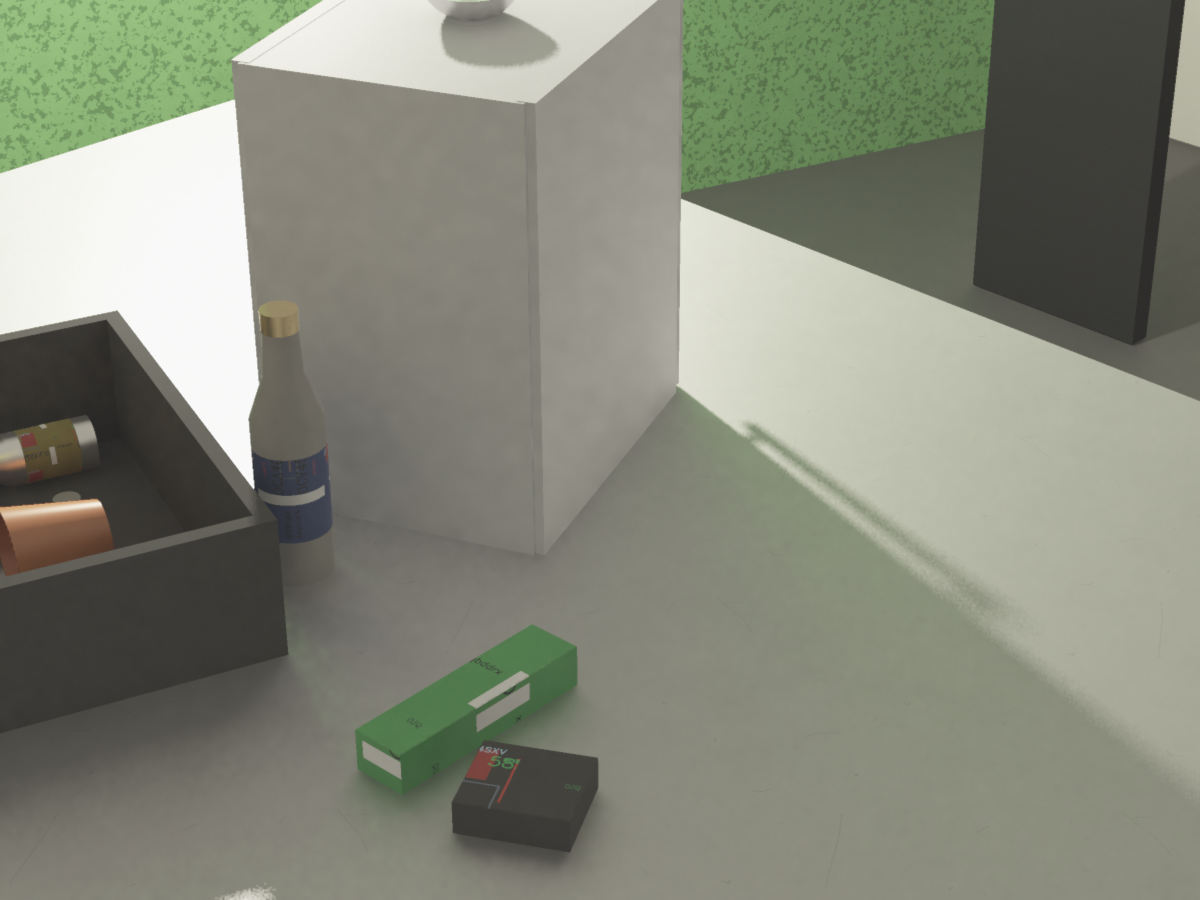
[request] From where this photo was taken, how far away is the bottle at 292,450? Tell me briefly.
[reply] Maybe 186 cm.
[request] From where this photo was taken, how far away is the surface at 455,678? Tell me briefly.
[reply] Maybe 175 cm.
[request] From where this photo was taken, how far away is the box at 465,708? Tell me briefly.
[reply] Maybe 172 cm.
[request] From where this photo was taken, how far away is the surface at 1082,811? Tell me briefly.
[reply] Maybe 167 cm.
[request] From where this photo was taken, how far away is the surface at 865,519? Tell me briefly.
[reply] Maybe 201 cm.
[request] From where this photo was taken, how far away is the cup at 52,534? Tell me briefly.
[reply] Maybe 187 cm.
